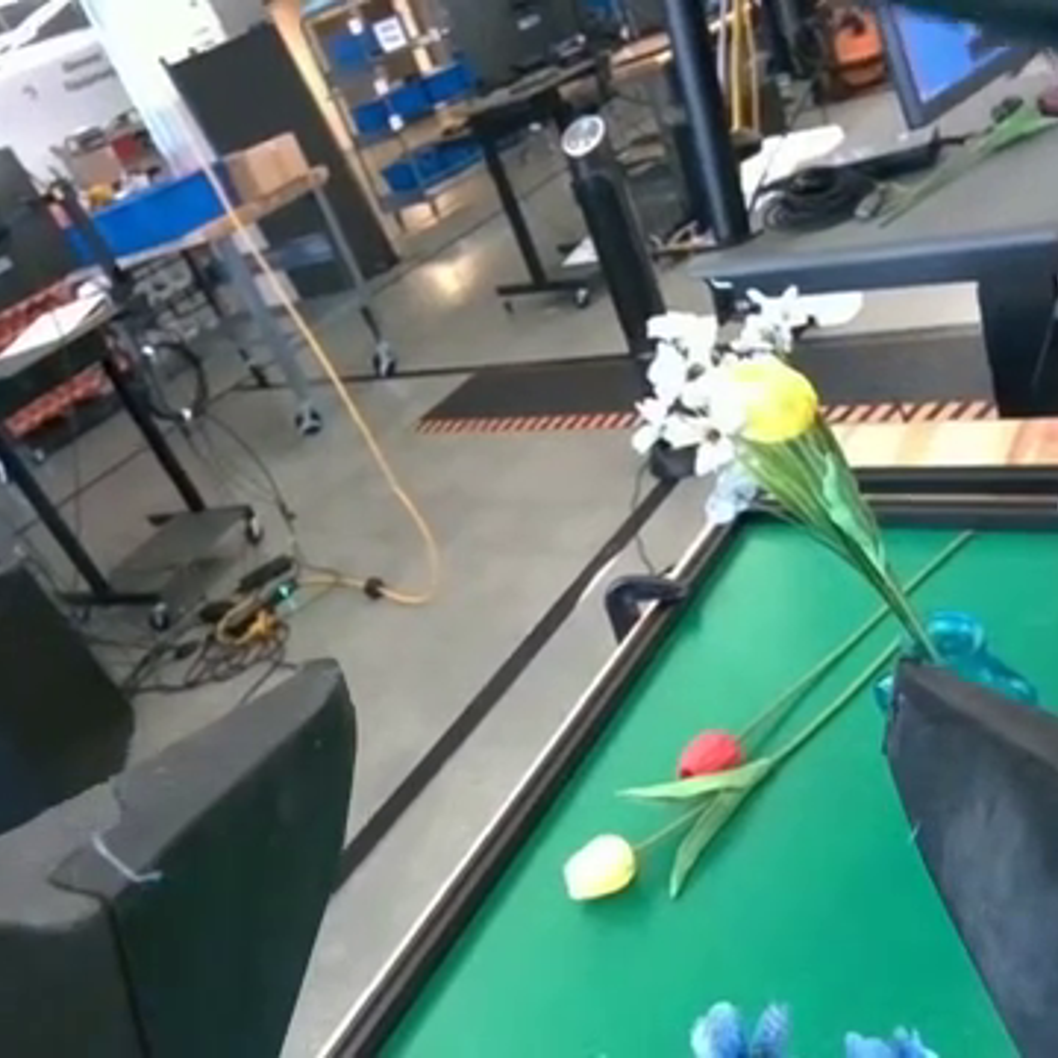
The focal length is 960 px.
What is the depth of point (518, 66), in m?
4.268
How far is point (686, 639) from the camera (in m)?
0.814
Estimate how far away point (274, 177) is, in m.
3.907
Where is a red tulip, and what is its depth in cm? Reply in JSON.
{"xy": [715, 750], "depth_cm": 66.2}
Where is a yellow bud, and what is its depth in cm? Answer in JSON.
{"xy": [603, 868], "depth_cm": 60.8}
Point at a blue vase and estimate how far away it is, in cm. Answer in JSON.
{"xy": [956, 630], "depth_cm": 53.1}
